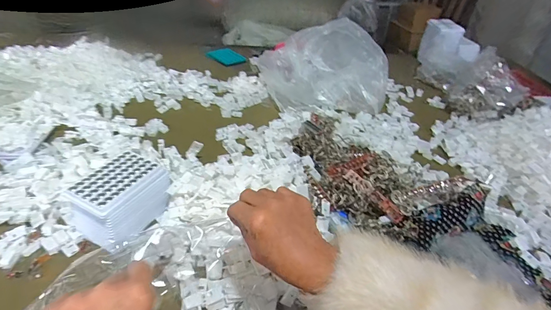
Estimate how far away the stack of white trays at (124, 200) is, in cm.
53.4
